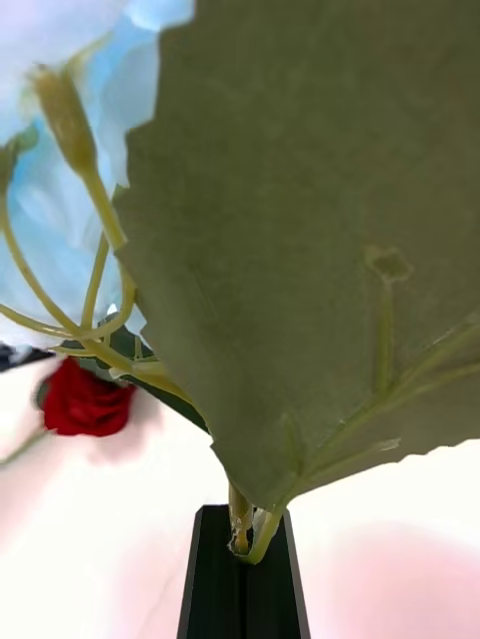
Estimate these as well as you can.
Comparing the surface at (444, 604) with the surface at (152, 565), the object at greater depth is the surface at (152, 565).
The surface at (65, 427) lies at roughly 38 centimetres from the camera.
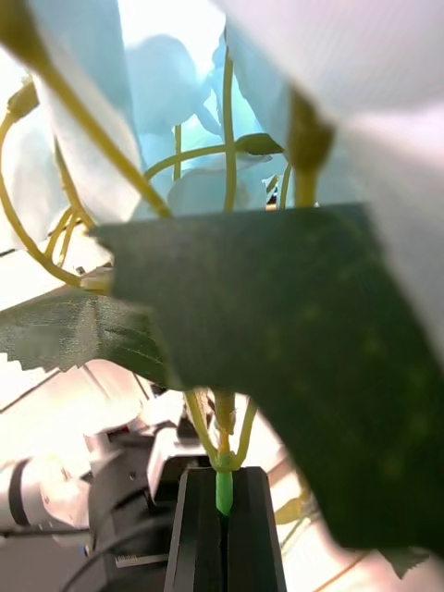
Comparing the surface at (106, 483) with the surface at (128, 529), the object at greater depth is the surface at (106, 483).
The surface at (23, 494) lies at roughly 35 centimetres from the camera.
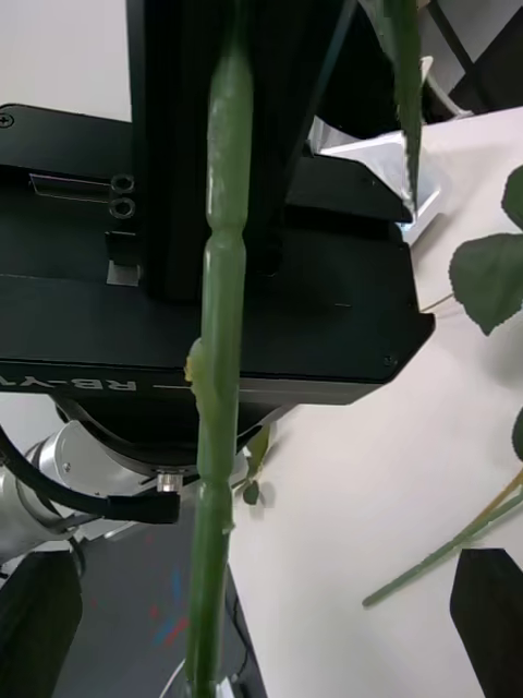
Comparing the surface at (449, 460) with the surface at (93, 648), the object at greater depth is the surface at (93, 648).
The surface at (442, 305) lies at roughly 50 centimetres from the camera.
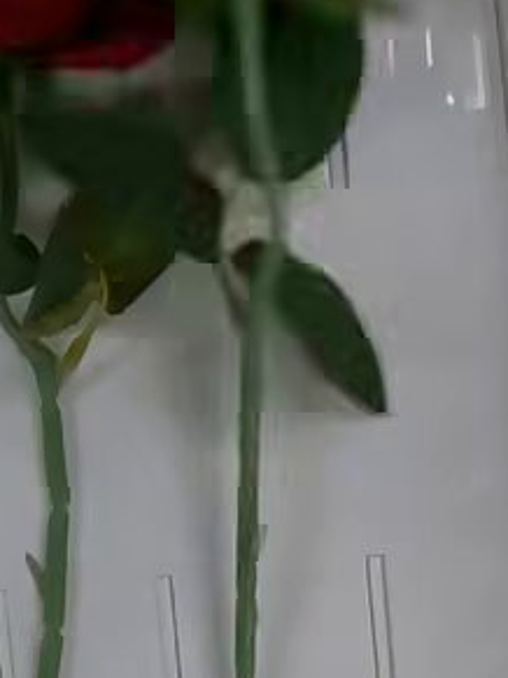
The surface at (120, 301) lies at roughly 25 centimetres from the camera.
